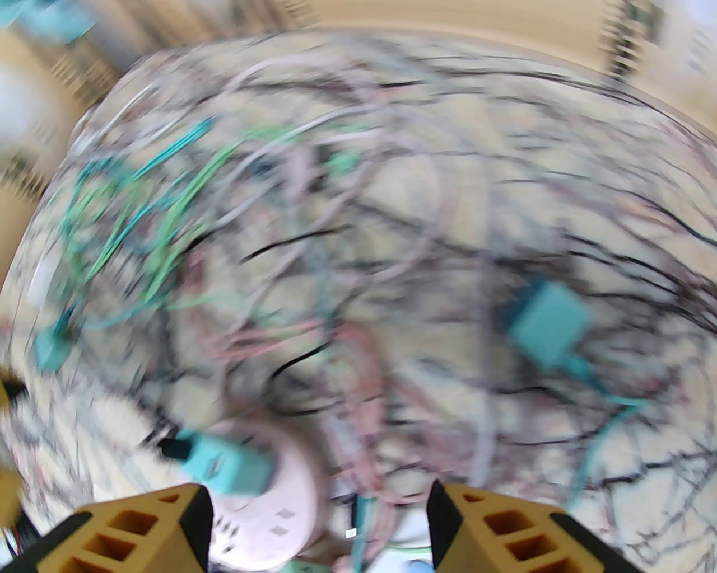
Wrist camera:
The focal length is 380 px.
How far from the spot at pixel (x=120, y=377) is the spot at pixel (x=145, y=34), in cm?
59.7 centimetres
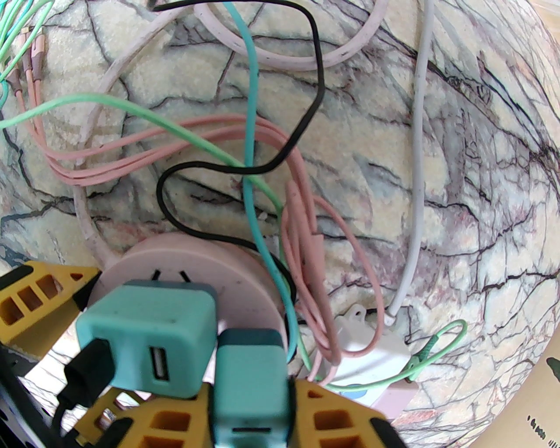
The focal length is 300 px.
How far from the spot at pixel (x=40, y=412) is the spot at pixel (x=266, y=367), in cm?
11.7 centimetres
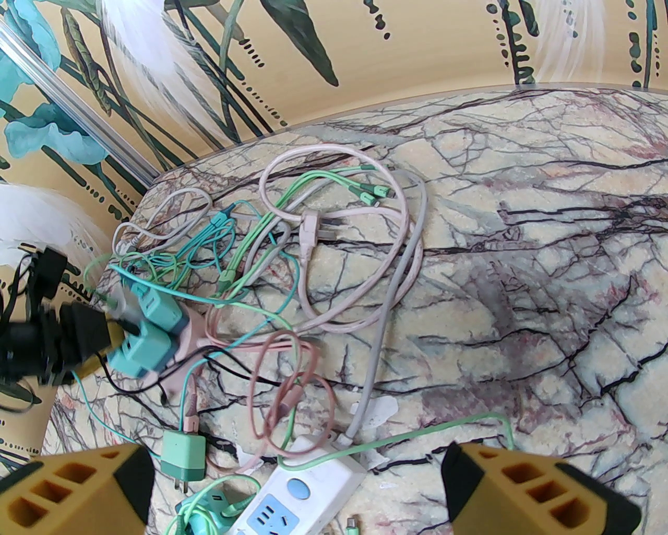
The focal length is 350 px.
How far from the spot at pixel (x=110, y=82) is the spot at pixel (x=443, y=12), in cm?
59.7 centimetres
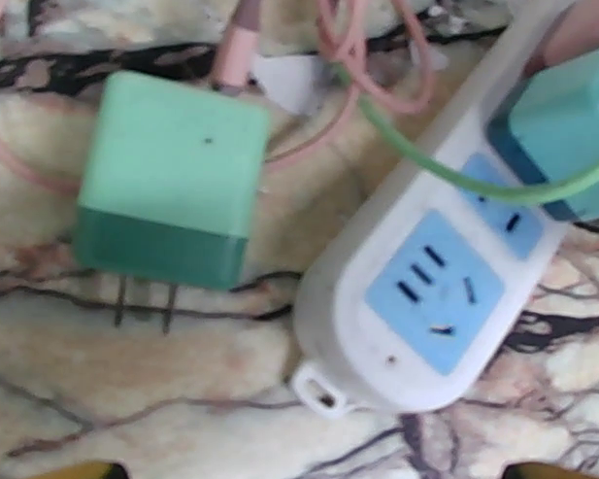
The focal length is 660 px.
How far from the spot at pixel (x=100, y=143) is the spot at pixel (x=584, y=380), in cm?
18.8 centimetres
